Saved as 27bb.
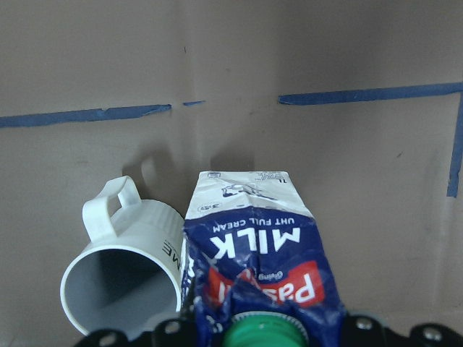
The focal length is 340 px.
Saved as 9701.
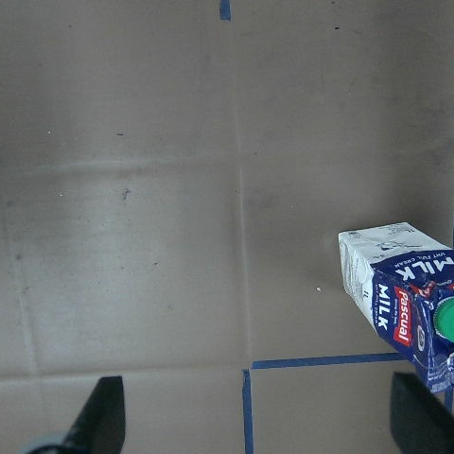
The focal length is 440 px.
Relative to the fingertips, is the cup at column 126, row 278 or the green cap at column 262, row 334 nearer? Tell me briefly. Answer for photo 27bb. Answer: The closer one is the green cap.
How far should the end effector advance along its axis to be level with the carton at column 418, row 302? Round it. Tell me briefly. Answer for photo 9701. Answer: Roughly 0.14 metres.
